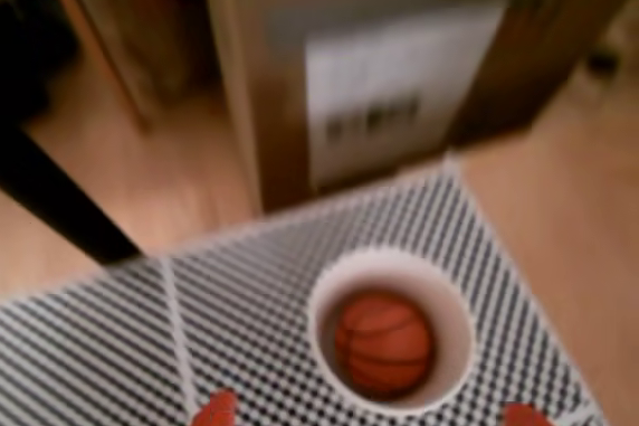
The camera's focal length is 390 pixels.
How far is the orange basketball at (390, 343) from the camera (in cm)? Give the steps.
Physical span ≈ 6.4 cm
Edges: (335, 343), (434, 343)
Apparent span = 434 − 335 = 99 px
Depth = focal length × physical span ÷ apparent span = 390 × 6.4 ÷ 99 = 25.2 cm
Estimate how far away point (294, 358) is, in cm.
29.7
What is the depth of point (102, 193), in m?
0.905
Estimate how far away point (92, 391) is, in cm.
28.8
